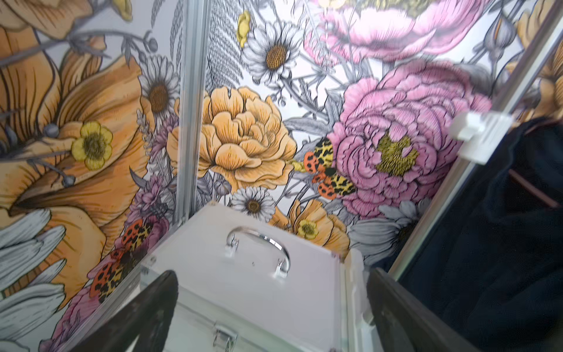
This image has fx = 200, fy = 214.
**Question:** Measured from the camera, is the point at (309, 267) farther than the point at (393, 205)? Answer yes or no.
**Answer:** no

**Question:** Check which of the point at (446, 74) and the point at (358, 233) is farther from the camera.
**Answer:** point at (358, 233)

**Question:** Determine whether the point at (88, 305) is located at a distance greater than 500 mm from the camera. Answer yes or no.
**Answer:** no

